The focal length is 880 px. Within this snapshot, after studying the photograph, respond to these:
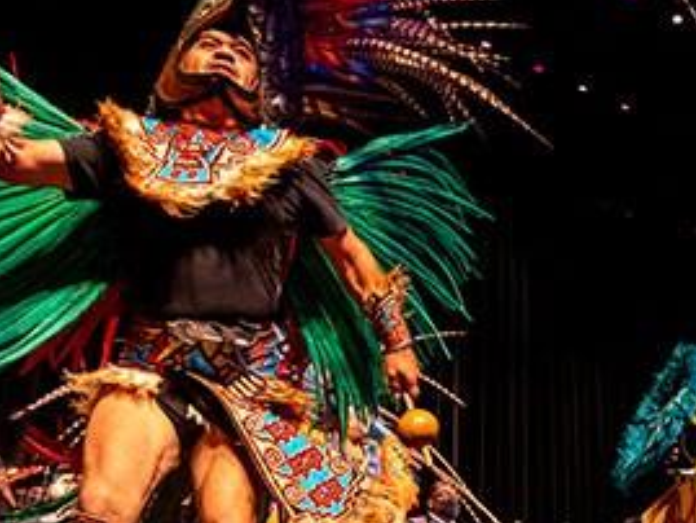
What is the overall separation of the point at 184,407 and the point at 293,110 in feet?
3.06

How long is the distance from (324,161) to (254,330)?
2.24 feet

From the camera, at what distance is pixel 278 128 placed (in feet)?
8.05

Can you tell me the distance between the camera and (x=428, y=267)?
265cm

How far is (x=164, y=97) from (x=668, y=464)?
3534 mm

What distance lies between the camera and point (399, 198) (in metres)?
2.62

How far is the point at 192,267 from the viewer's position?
210cm

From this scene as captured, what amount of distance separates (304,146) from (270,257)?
28 centimetres

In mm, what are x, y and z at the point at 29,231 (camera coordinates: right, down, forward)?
(-802, -73, 2367)

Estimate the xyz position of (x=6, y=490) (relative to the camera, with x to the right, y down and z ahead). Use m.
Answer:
(-2.51, 1.71, 6.87)

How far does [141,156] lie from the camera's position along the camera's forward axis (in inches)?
82.4

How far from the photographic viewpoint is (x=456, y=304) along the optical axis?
2.49 m

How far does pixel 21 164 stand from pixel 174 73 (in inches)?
21.3

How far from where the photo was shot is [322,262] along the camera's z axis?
2.49 m

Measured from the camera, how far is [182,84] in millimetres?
2359

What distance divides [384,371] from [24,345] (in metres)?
0.90

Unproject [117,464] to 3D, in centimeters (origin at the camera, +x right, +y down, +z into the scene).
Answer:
(-48, 43, 192)

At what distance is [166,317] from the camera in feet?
6.80
